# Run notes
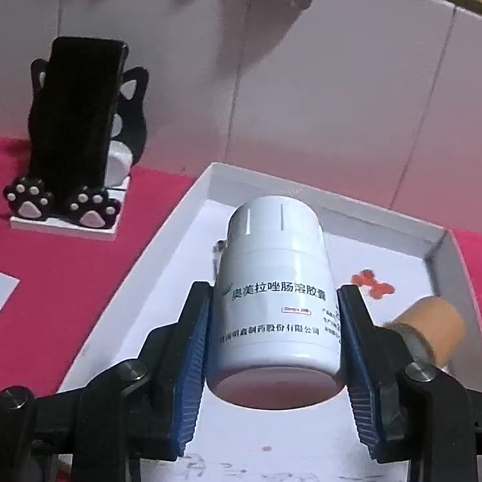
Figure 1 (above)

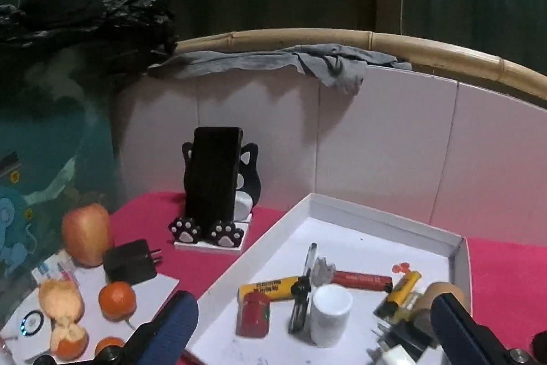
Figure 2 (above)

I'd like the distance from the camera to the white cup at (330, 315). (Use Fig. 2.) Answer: That's 22.4 centimeters.
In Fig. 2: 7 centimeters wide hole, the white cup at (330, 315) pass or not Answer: yes
